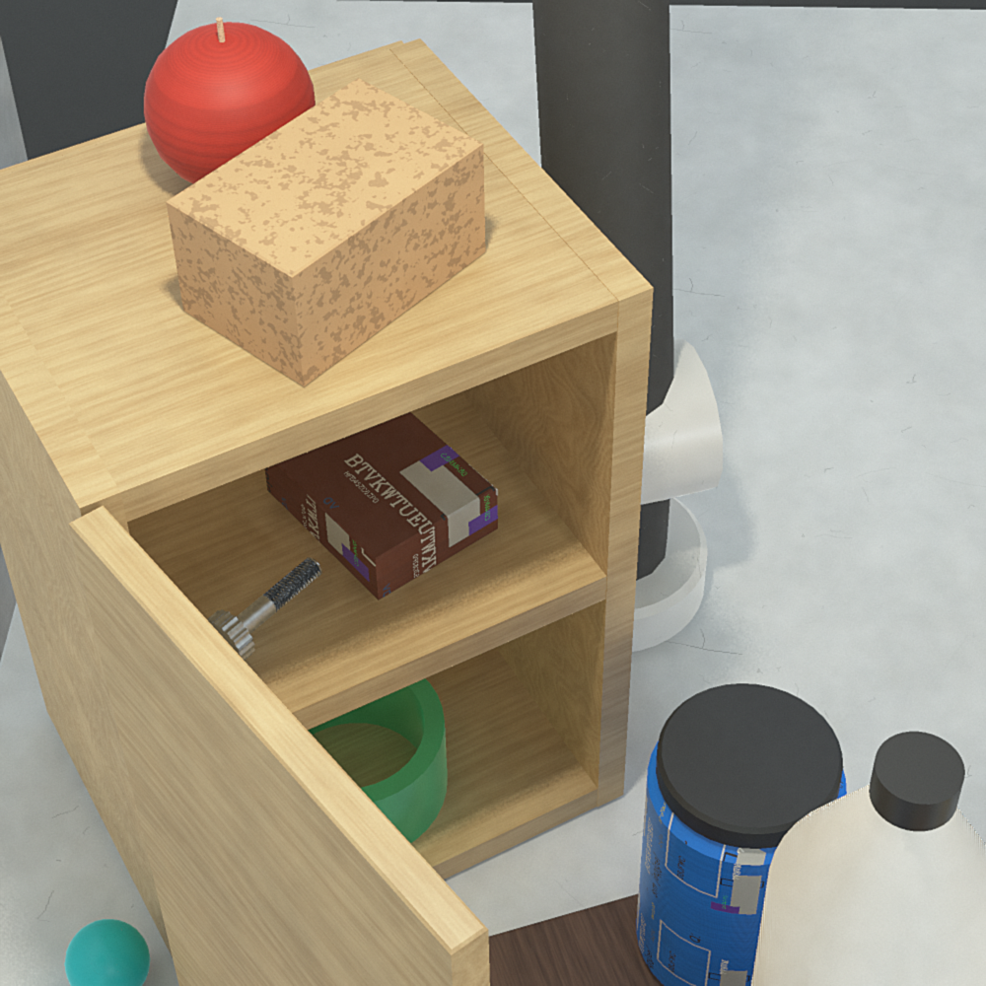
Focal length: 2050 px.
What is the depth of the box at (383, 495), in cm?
95.3
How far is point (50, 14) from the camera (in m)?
2.913
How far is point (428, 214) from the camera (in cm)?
77.8
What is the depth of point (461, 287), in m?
0.809
